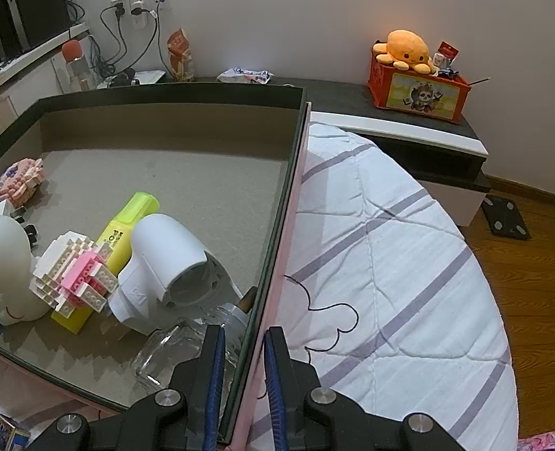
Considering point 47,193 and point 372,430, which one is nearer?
point 372,430

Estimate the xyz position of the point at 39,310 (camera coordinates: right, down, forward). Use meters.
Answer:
(-0.139, 0.048, 0.147)

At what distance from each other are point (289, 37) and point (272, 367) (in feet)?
3.891

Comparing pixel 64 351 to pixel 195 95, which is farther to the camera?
pixel 195 95

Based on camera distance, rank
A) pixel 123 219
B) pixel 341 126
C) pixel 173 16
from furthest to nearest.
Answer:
pixel 173 16
pixel 341 126
pixel 123 219

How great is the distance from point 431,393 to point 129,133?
30.4cm

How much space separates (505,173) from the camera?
4.294 feet

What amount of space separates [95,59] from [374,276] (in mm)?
1356

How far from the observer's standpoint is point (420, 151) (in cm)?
91.9

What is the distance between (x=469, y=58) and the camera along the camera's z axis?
96.8 centimetres

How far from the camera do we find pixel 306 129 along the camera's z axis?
0.730ft

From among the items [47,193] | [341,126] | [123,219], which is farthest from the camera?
[341,126]

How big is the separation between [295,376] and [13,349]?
176 millimetres

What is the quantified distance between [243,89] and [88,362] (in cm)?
21.9

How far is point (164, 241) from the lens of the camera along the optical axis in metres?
0.131

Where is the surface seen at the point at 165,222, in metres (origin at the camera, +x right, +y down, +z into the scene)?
(-0.051, -0.002, 0.142)

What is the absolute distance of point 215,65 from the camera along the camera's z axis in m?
1.122

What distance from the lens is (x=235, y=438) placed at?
3.58 inches

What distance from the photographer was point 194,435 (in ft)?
0.204

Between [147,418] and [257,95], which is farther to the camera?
[257,95]

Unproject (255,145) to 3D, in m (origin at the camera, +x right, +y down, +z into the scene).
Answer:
(-0.017, -0.066, 0.256)

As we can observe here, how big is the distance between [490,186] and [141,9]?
4.515ft

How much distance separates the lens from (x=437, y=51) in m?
0.973
